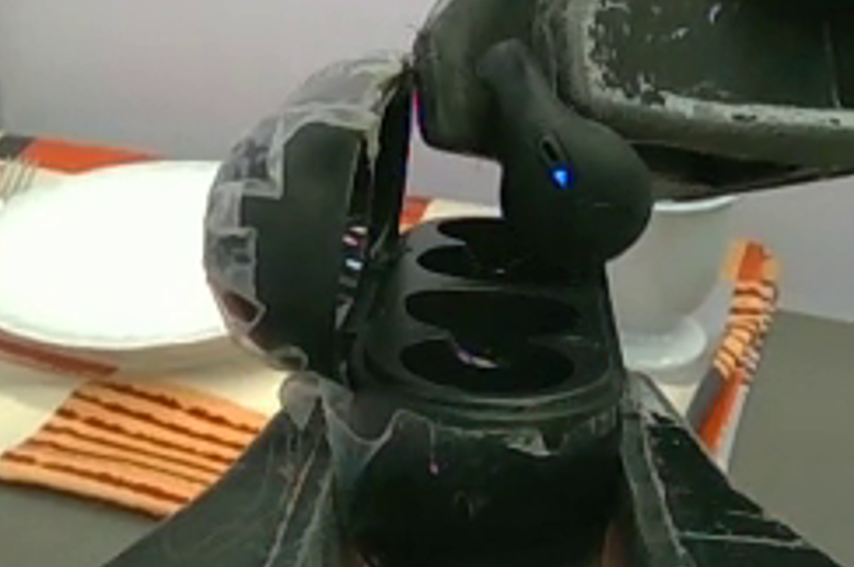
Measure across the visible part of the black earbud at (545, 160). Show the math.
Actual span ≈ 1.2 cm
Edges: (502, 204), (586, 120)
Span in the image = √((586 - 502)² + (204 - 120)²) = 119 px
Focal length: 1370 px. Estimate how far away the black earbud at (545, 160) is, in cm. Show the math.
Depth = focal length · actual span / span in the image = 1370 · 1.2 / 119 = 13.8 cm
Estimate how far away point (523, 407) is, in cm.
11.2
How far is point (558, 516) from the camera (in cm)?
11.3
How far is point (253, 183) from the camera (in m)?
0.119
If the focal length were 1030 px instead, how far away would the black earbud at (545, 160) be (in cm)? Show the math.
Depth = focal length · actual span / span in the image = 1030 · 1.2 / 119 = 10.4 cm
